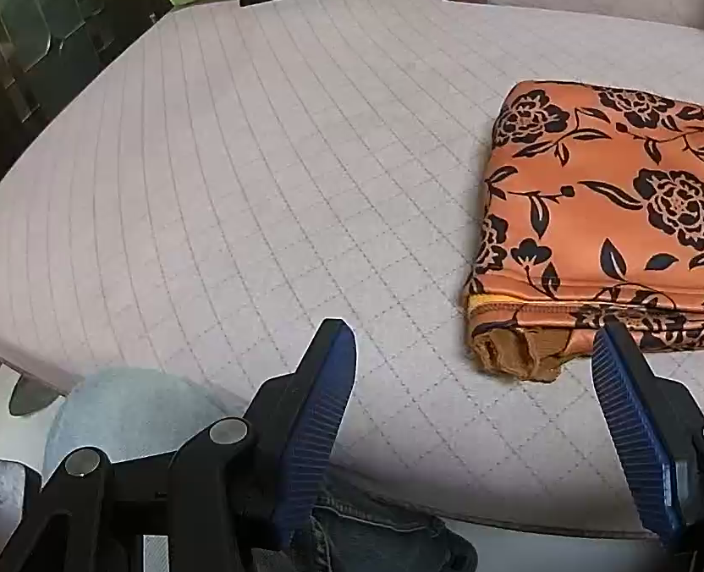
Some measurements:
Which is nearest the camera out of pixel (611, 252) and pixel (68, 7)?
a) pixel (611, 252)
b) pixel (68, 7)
a) pixel (611, 252)
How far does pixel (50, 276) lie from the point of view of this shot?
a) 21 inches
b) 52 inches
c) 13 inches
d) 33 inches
a) 21 inches
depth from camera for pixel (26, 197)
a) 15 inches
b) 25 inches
b) 25 inches
